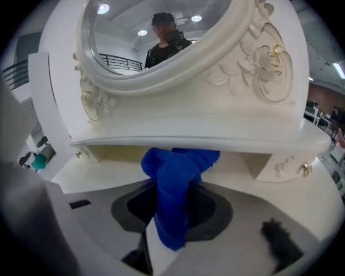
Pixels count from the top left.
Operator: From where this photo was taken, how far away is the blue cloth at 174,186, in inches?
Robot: I'd estimate 3.1 inches.
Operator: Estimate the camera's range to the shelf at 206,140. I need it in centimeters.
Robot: Around 7.3 centimeters.
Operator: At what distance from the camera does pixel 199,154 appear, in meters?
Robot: That's 0.099 meters.
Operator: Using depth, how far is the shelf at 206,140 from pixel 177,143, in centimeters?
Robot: The distance is about 2.8 centimeters.
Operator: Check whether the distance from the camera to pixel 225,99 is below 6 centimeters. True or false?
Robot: False.
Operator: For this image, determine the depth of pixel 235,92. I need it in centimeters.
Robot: 12.7 centimeters or so.
